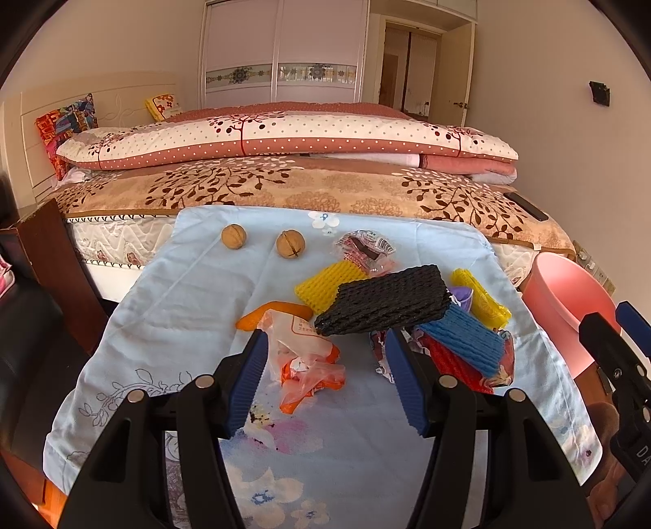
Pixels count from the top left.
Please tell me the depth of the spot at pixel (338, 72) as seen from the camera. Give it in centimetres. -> Around 194.4 centimetres.
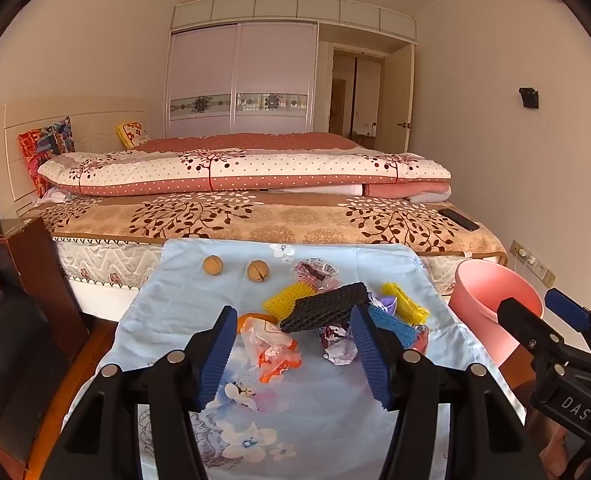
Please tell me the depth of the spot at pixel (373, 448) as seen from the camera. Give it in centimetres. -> Around 15.7 centimetres.
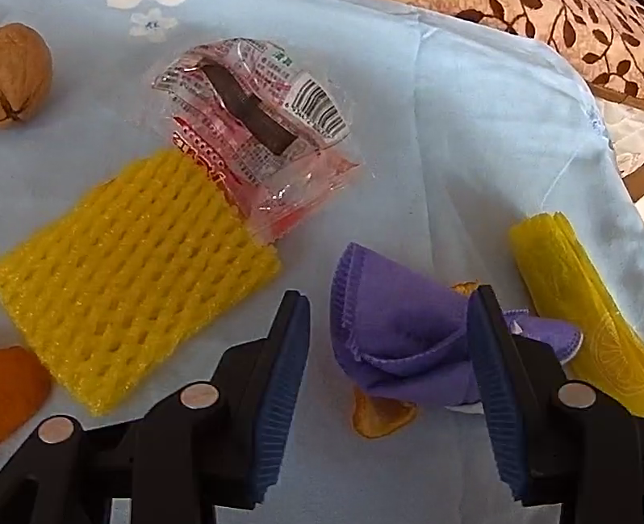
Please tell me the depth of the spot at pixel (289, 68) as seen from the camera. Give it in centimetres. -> Around 17.4 centimetres.
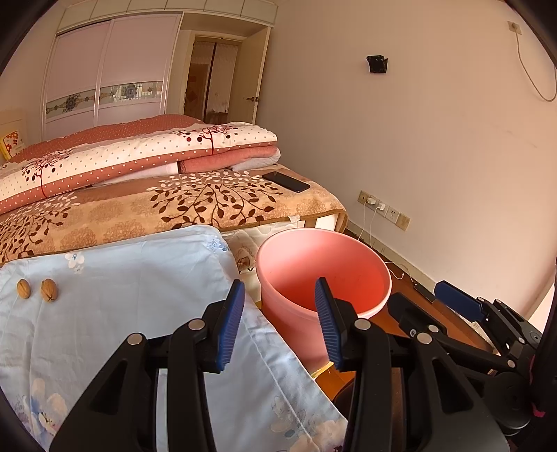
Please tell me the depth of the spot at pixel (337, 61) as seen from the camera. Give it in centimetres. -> Around 130.7 centimetres.
